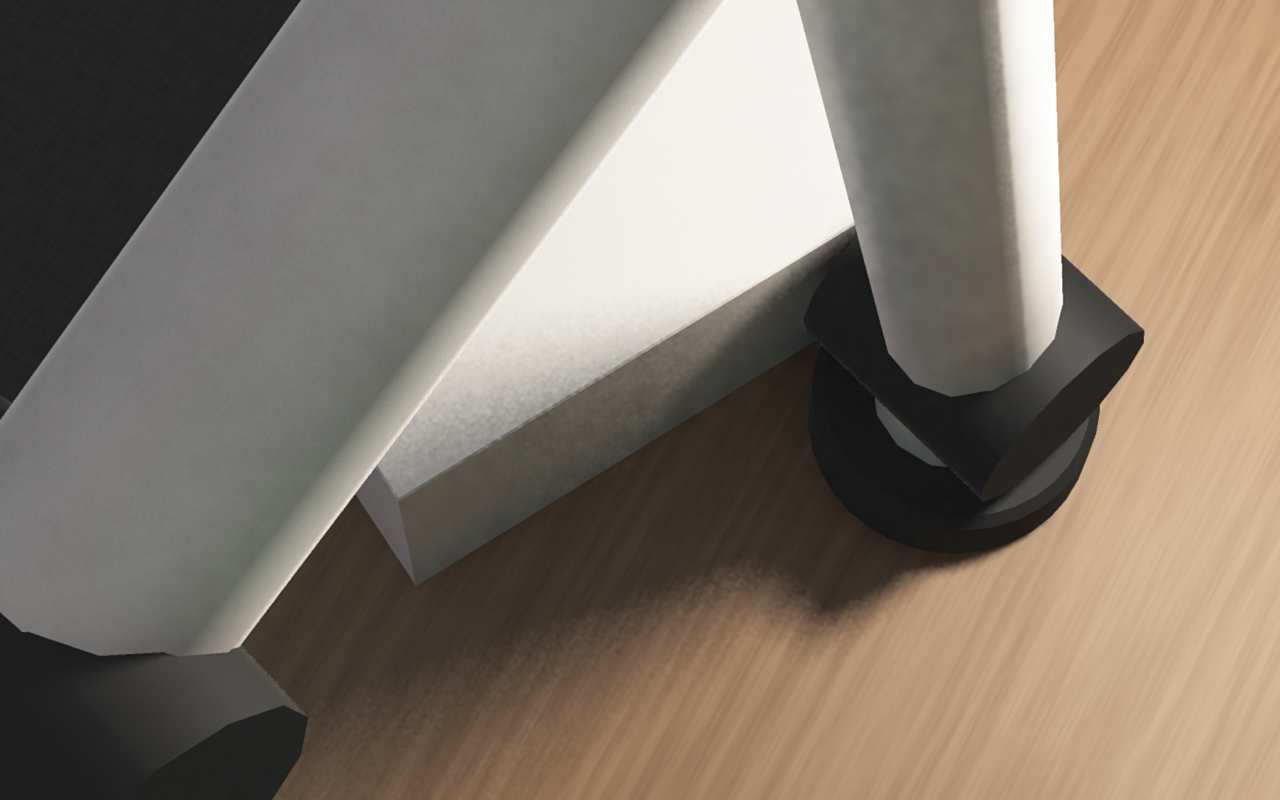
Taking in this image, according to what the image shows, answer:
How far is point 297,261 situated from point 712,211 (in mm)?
556

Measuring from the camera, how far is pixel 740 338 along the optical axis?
111.9 centimetres

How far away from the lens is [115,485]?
0.56m

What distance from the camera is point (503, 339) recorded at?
1070 millimetres

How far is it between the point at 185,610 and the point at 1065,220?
68.9cm

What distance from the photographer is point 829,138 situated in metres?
1.10

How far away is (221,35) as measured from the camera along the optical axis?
2.00m

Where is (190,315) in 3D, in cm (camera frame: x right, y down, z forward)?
(-8.3, -1.6, 54.9)

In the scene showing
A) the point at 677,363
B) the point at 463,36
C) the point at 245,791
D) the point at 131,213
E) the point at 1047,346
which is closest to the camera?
the point at 463,36

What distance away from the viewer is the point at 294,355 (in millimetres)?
547

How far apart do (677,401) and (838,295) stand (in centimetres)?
10.5

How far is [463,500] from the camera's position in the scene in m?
1.09

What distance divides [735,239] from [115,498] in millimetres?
552

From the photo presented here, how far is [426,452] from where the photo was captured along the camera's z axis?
105.4 centimetres

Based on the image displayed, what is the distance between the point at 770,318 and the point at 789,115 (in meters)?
0.08

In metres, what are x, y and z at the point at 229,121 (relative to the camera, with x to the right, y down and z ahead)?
(-0.077, -0.052, 0.557)

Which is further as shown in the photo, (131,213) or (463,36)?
(131,213)

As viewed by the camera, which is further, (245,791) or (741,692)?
(741,692)

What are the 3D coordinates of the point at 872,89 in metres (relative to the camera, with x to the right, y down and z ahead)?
(0.058, -0.077, 0.739)

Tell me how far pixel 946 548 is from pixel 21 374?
931mm

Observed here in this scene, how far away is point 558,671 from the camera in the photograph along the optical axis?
1.12m

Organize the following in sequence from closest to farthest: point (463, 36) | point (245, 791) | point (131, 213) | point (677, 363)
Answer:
point (463, 36) → point (245, 791) → point (677, 363) → point (131, 213)
